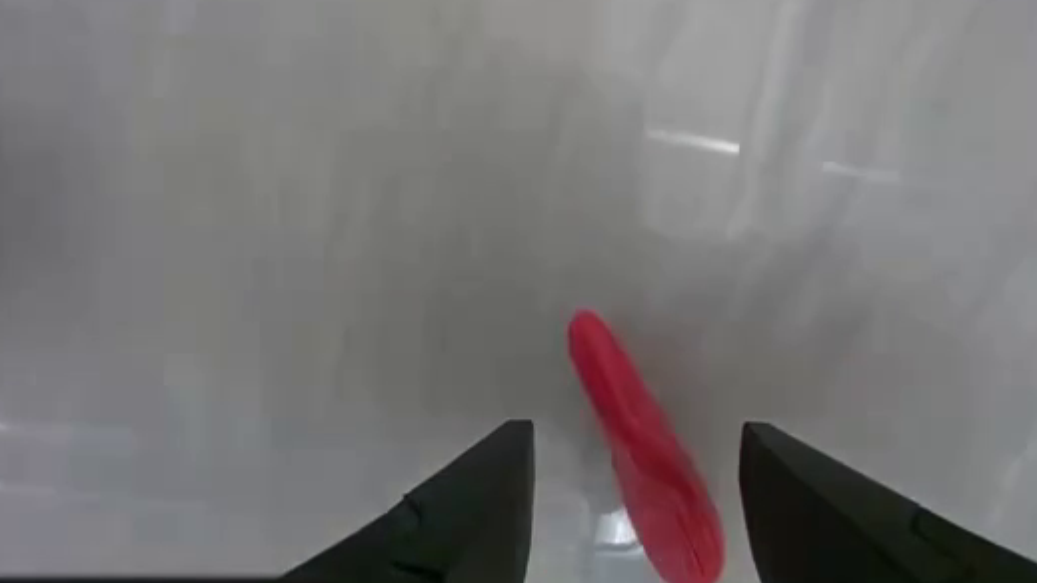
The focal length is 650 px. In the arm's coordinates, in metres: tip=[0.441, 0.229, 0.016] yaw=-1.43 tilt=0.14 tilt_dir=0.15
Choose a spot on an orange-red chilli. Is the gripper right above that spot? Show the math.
Orange-red chilli: pixel (644, 460)
Going straight down, the gripper lands at: (644, 437)
Gap right in the image ≈ -0.001 m
Gap up in the image ≈ -0.004 m
Image right, in the arm's axes = (cos(yaw), sin(yaw)) = (cos(-1.43), sin(-1.43)) = (0.140, -0.990)
Image up, in the arm's axes = (-sin(yaw), cos(yaw)) = (0.990, 0.140)
Move = gap right × image right + gap up × image up = -0.001 × (0.140, -0.990) + (-0.004) × (0.990, 0.140) = (-0.004, 0.000) m
Goal = tip + move = (0.441, 0.229) + (-0.004, 0.000) = (0.437, 0.229) m
Length of the move = √((-0.004)² + 0.000²) = 0.004 m
Lined up (within 0.02 m)? 0.004 < 0.02, so yes
